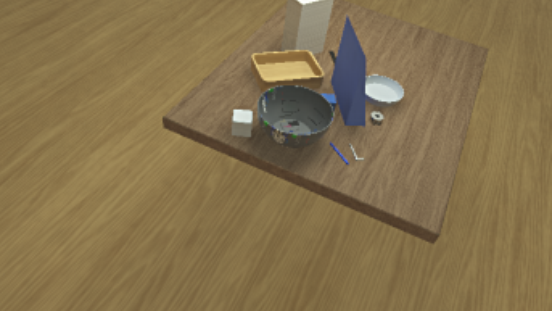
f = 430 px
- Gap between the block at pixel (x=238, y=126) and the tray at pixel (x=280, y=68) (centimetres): 10.9
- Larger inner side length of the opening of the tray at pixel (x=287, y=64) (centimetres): 13.4
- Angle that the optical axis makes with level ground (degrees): 44
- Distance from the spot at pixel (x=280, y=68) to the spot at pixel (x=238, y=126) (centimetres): 25.0
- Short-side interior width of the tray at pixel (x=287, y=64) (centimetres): 9.7
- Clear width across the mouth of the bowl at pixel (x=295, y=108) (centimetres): 14.1
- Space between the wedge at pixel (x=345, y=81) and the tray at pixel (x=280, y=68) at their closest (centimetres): 2.5
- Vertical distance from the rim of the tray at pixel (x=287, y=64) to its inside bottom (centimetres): 2.7
